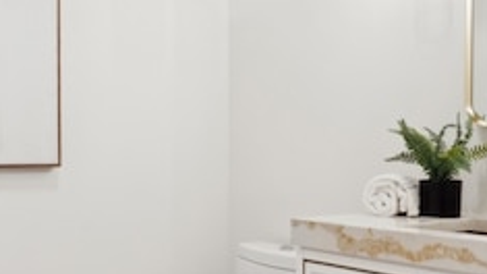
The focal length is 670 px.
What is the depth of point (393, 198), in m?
1.731
